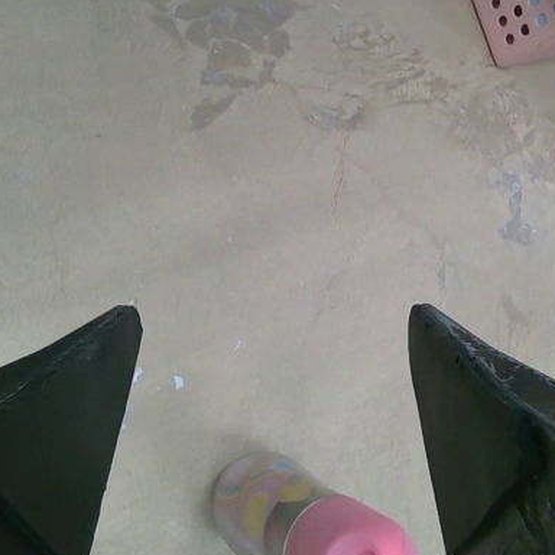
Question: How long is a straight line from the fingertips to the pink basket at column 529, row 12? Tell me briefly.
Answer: Estimated at 344 mm.

